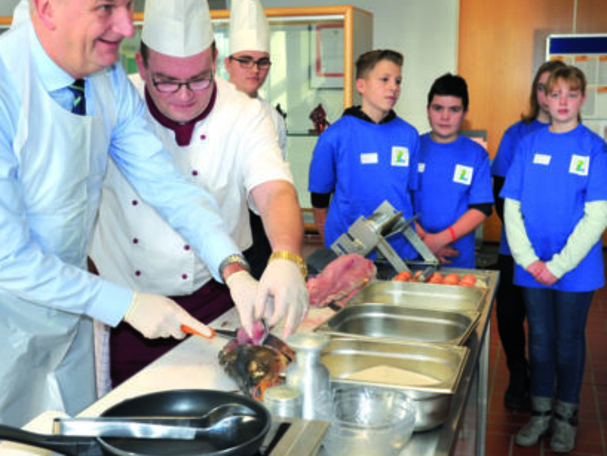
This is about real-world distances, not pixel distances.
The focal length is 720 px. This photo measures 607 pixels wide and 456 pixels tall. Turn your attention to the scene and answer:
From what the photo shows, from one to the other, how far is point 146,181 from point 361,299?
0.63 meters

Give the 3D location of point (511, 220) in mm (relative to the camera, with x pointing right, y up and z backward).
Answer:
(770, 28, -2661)

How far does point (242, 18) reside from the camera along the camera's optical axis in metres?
3.02

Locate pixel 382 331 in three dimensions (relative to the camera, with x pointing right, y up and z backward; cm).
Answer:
(19, -25, -176)

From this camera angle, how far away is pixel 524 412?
3145 millimetres

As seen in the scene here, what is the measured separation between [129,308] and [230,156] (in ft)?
2.31

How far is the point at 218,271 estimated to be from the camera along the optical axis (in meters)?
1.52

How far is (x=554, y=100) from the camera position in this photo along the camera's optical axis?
2579 mm

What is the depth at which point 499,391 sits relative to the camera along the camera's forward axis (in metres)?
3.39

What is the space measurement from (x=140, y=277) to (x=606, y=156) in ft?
5.52

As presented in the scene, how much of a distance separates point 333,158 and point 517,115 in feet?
12.5

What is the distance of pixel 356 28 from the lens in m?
4.25

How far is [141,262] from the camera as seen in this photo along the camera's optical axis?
1.90 meters

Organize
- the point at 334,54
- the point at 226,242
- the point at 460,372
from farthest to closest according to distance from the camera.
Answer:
the point at 334,54, the point at 226,242, the point at 460,372

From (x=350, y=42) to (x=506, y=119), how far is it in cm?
267

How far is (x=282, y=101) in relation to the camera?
4883 mm

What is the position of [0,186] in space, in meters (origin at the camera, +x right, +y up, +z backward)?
(-0.55, 0.08, -1.30)

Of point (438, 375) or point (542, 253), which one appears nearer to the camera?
point (438, 375)

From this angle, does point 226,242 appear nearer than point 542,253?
Yes

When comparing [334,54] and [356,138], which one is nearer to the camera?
[356,138]

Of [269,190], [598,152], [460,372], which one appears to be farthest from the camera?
[598,152]

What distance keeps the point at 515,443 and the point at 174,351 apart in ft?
5.95

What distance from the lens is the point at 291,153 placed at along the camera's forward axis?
4847 millimetres
